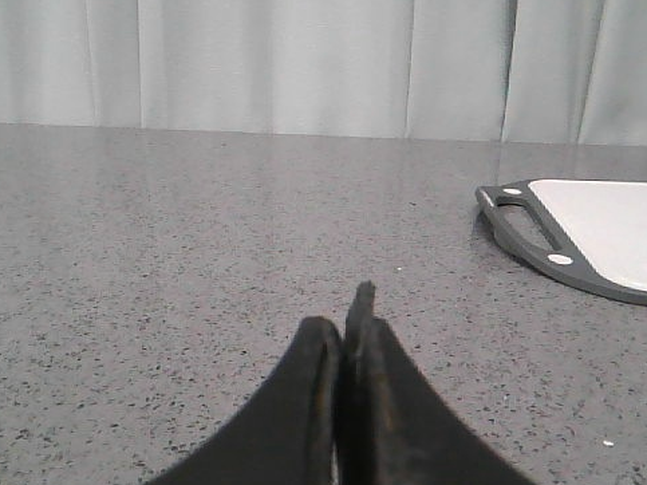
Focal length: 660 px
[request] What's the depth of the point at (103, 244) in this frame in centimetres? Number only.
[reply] 45.0
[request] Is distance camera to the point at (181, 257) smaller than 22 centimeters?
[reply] No
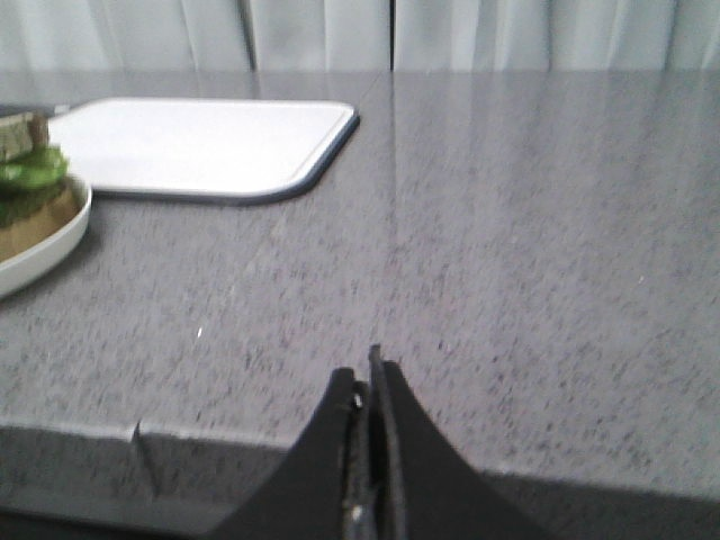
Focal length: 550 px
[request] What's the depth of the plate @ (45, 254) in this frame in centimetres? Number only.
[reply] 30.3
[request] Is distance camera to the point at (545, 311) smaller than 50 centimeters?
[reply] Yes
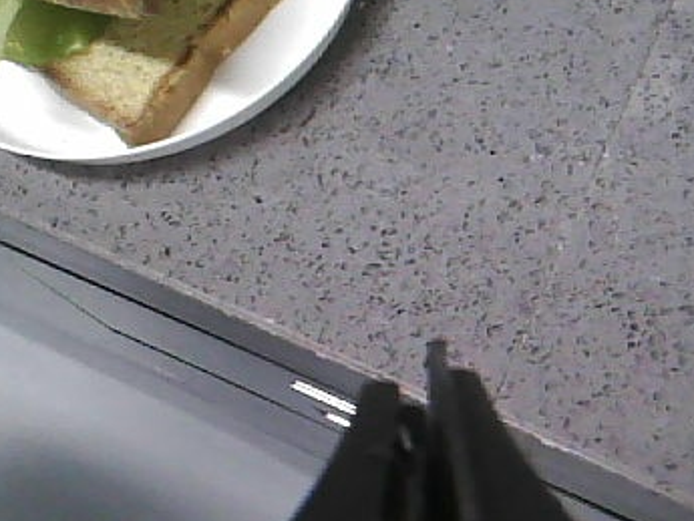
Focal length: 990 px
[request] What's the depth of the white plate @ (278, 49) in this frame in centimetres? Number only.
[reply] 35.3
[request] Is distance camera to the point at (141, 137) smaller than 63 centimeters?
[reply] Yes
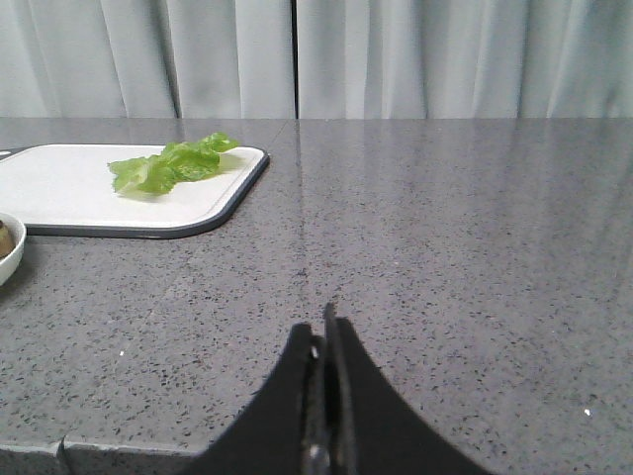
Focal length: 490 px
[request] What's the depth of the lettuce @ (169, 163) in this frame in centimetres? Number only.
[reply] 50.2
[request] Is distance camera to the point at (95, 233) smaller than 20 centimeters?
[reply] No
